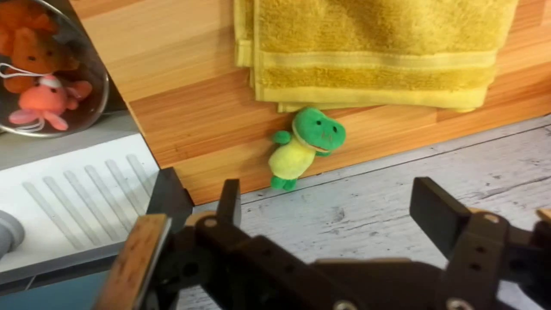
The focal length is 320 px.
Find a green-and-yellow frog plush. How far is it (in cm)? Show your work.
Location: (316, 138)
Endpoints: (272, 172), (331, 118)
Apparent size = √((331 - 272)² + (172 - 118)²) = 80 px
Real size ≈ 6.2 cm
Depth = focal length × real size / apparent size = 320 × 6.2 / 80 = 24.8 cm
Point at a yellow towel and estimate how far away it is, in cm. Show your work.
Location: (356, 53)
Endpoints: (236, 55), (495, 55)
Apparent size = 495 - 236 = 259 px
Real size ≈ 17.6 cm
Depth = focal length × real size / apparent size = 320 × 17.6 / 259 = 21.7 cm
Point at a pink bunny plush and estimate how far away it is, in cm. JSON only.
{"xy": [48, 98], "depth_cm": 27.0}
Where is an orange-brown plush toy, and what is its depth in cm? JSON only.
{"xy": [41, 56], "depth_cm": 25.7}
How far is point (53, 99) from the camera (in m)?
0.271
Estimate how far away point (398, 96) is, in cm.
23.1
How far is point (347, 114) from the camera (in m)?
0.246
